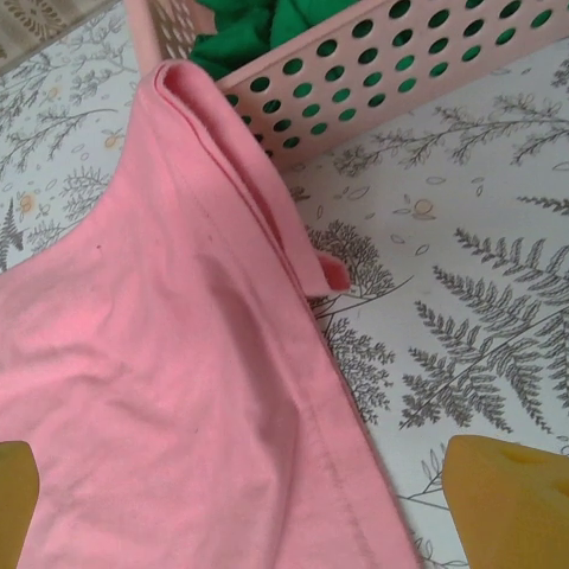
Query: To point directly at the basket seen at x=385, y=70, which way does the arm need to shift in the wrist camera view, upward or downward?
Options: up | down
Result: up
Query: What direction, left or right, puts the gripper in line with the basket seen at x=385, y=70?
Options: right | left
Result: right
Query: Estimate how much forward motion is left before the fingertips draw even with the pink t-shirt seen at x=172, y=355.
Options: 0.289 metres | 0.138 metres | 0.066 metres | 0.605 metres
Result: 0.138 metres
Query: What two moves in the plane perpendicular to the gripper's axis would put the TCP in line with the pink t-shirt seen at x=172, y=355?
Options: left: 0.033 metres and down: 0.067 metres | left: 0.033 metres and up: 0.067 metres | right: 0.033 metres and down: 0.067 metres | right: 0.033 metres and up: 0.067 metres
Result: left: 0.033 metres and down: 0.067 metres
